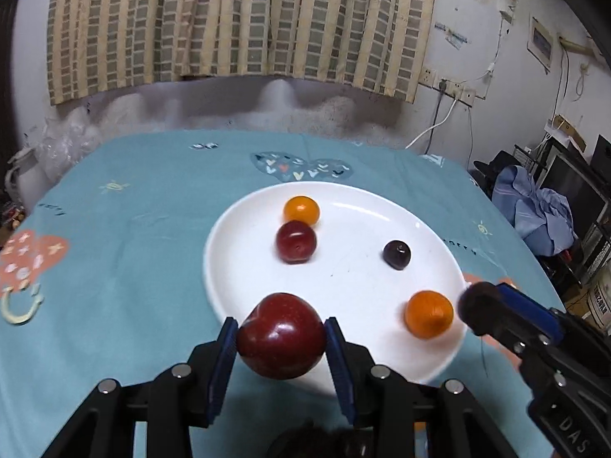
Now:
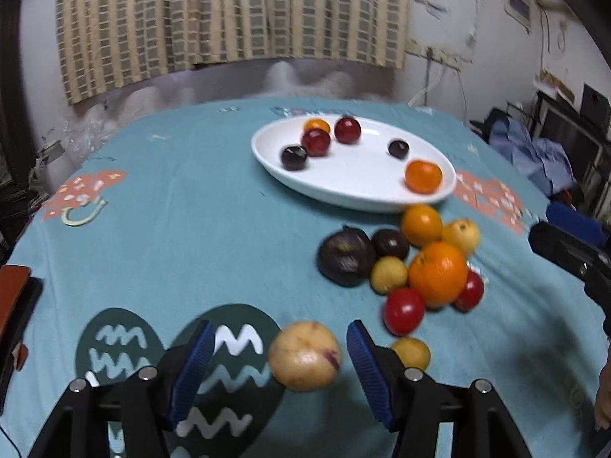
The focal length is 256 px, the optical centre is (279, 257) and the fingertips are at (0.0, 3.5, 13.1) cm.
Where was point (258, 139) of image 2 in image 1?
[222, 225]
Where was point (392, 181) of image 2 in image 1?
[387, 313]
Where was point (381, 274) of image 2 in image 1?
out of view
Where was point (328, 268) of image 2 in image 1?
out of view
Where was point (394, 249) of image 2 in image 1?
out of view
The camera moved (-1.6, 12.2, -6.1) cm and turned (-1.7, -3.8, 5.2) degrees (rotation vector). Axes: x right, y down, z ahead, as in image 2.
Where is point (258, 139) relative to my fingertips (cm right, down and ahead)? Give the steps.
In image 1: (222, 225)
Lens distortion: too large to triangulate
Depth by eye ≈ 29.1 cm
Right of the camera ≈ -2.6 cm
Down from the camera ≈ -14.6 cm
From the fingertips = (right, down, depth) - fingertips = (-2.6, -14.6, 29.1) - (0.0, 3.5, 13.1) = (-2.6, -18.1, 16.0) cm
Between the fingers? no
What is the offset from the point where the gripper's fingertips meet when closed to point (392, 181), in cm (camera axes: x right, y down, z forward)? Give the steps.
In image 1: (387, 313)
Lens distortion: too large to triangulate
Depth by eye ≈ 27.2 cm
Right of the camera ≈ 13.4 cm
Down from the camera ≈ -9.0 cm
From the fingertips = (right, down, depth) - fingertips = (13.4, -9.0, 27.2) - (0.0, 3.5, 13.1) = (13.4, -12.5, 14.1) cm
Between the fingers? no
